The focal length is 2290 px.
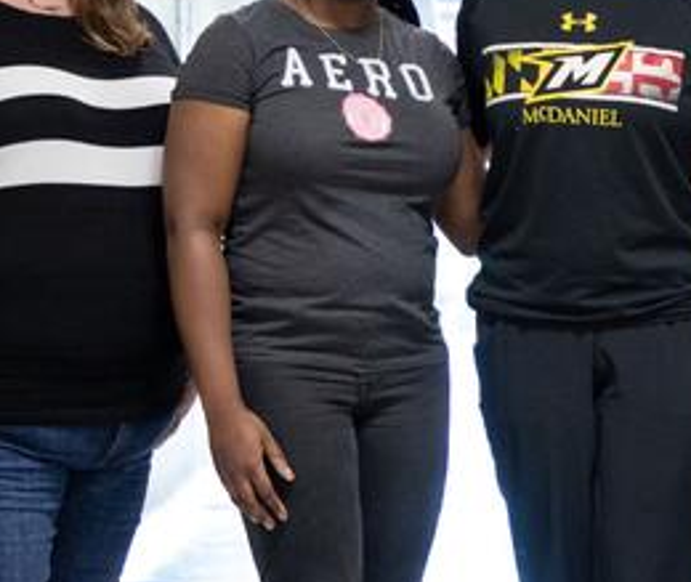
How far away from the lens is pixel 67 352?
9.24ft

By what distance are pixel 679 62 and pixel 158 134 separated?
2.16ft

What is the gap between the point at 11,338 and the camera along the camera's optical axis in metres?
2.81

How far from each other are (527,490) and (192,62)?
677 millimetres

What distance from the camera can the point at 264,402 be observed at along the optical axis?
9.20 feet

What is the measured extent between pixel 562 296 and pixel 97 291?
22.4 inches

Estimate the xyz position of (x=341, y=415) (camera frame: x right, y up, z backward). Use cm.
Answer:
(0, -15, -282)

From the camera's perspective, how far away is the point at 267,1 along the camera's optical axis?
9.64 ft

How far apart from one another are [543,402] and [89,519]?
1.98 feet

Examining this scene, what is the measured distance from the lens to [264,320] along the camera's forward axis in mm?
2812

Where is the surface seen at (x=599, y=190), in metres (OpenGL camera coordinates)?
(0.31, 0.12, -2.79)

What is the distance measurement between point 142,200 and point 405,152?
0.33 meters

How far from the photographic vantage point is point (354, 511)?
2.82 metres

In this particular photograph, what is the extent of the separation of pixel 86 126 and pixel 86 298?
8.4 inches

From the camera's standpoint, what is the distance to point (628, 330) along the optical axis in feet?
9.25

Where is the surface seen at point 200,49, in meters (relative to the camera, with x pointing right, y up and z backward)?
(-0.17, 0.29, -2.81)

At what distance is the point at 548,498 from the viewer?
2.87 meters

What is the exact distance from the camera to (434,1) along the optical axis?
58.6ft
